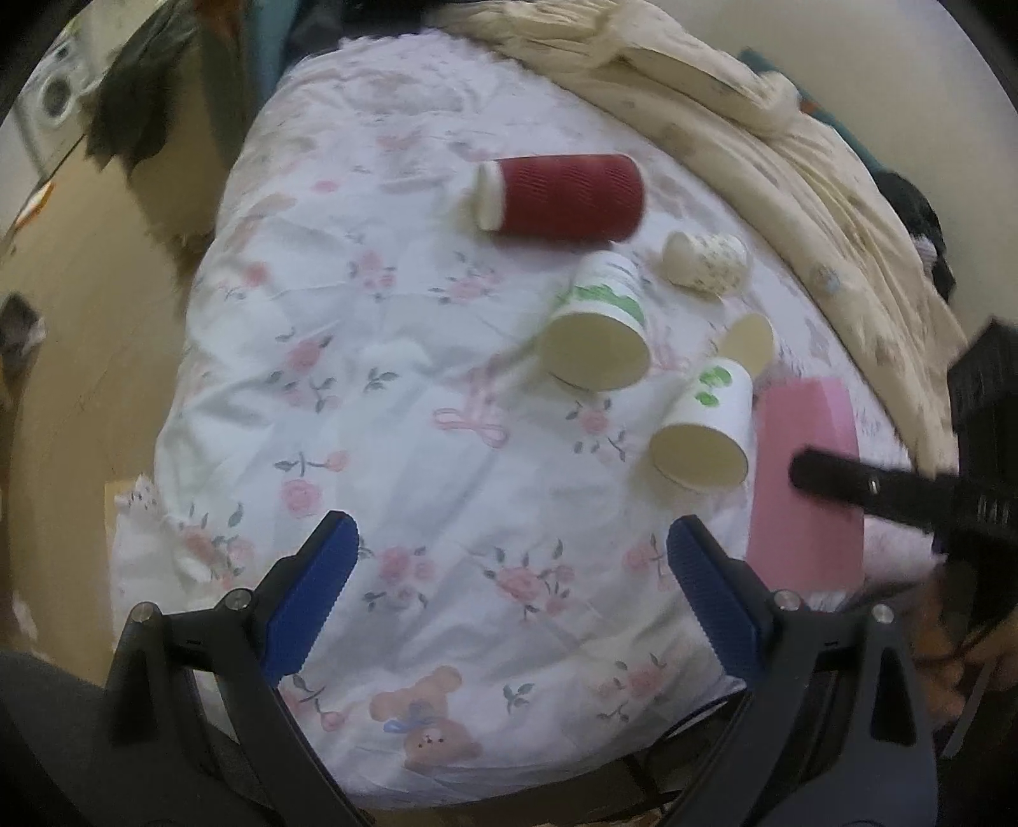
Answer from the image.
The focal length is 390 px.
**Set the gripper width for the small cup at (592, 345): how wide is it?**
5.6 cm

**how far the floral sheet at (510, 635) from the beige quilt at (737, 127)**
72.8 cm

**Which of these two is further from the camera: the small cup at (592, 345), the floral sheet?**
The small cup

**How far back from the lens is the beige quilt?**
43.4 cm

